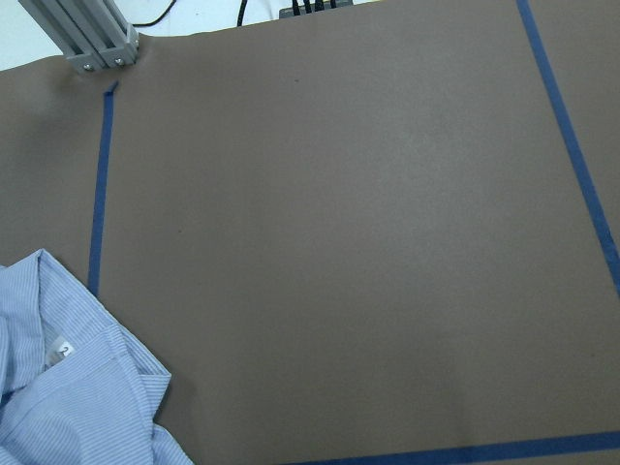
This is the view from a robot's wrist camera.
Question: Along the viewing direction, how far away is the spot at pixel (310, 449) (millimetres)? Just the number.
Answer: 302

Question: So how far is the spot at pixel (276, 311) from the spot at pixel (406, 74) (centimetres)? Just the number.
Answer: 24.0

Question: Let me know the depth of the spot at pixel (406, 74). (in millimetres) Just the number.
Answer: 403

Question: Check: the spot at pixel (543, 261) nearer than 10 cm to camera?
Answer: No

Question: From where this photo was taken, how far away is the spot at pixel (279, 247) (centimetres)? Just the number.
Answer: 35.9

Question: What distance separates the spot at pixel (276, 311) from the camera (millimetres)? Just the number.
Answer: 340

